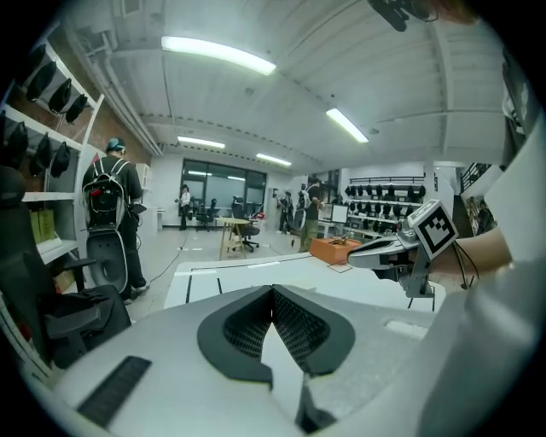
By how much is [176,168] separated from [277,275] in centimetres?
510.6

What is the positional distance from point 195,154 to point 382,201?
5.873 m

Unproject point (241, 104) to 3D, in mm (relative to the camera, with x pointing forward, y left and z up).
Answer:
(1883, 561, 2156)

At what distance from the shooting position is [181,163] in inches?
148.79

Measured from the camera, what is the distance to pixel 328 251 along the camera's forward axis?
52.1 cm

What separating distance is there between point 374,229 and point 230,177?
501.5cm

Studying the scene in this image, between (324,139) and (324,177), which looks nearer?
(324,139)

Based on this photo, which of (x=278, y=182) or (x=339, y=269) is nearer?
(x=339, y=269)

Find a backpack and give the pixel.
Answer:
(106, 205)

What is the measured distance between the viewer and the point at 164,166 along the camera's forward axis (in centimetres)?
343.5

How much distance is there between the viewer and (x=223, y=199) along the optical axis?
4761 mm

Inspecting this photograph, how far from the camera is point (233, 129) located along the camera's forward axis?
9.106ft

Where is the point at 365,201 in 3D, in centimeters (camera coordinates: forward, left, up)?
(273.3, -229.2, 47.1)

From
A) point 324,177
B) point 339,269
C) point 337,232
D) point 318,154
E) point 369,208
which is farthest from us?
point 324,177

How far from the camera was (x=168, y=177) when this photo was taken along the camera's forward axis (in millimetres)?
3579

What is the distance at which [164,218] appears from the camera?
3.593 metres

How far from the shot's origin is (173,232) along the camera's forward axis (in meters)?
3.309

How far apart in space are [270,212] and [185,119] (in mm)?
4267
